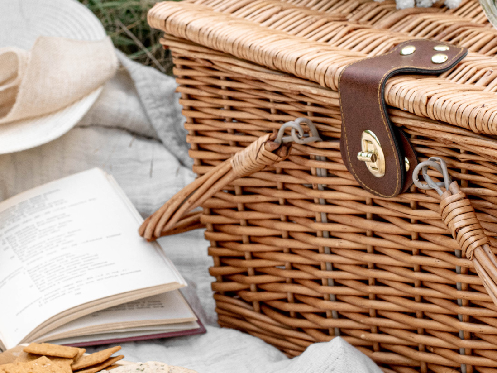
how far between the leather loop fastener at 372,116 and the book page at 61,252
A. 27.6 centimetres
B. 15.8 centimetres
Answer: A. 27.6 centimetres
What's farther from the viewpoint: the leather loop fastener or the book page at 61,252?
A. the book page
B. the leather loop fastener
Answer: A. the book page
